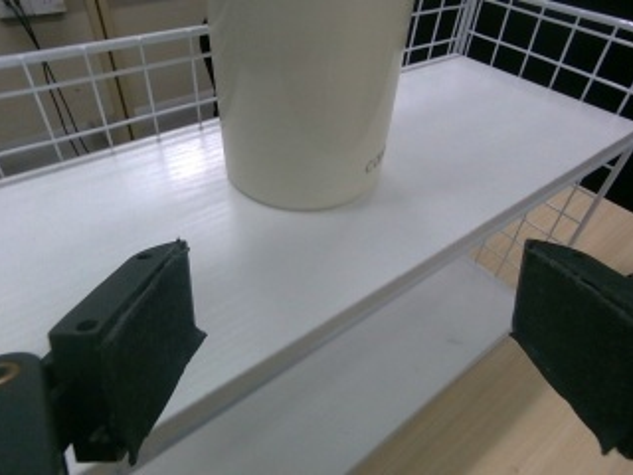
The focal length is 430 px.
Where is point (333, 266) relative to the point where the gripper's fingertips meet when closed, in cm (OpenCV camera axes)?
(-0.2, 0.4, 5.5)

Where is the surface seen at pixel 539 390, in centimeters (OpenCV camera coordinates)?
(18.6, 12.8, 35.8)

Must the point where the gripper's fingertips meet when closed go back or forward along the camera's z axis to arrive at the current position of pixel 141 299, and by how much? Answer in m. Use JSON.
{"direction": "back", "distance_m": 0.040}

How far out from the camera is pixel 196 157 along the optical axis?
22.3 cm

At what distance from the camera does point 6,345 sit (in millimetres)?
137

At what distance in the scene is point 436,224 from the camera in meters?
0.190

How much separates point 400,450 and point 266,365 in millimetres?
228

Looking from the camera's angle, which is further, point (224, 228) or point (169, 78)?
point (169, 78)

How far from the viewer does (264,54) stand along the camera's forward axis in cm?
14.9

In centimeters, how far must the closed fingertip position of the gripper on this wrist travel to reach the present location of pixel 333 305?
4.4

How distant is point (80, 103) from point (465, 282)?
1.481 m

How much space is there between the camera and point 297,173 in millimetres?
178

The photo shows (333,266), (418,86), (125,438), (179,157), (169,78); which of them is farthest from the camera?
(169,78)

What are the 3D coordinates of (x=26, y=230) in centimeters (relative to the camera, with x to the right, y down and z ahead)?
(-12.1, -0.3, 17.8)

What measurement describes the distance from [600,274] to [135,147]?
8.56 inches

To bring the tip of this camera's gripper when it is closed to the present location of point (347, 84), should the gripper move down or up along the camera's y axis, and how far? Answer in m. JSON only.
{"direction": "up", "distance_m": 0.063}

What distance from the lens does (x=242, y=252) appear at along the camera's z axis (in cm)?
17.2

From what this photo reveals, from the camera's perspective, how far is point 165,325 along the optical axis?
0.272 feet

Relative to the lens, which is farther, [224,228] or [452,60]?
[452,60]

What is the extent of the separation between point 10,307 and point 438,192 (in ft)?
0.600

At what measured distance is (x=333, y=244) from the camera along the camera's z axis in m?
0.178

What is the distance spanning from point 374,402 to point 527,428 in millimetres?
122

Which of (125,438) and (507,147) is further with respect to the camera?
(507,147)

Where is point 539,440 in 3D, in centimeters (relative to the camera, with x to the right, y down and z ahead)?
(17.0, 15.5, 32.7)

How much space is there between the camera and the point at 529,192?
21.3 cm

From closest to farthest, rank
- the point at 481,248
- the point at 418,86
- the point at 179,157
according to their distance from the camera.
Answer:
1. the point at 179,157
2. the point at 418,86
3. the point at 481,248

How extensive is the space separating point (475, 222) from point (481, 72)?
0.196m
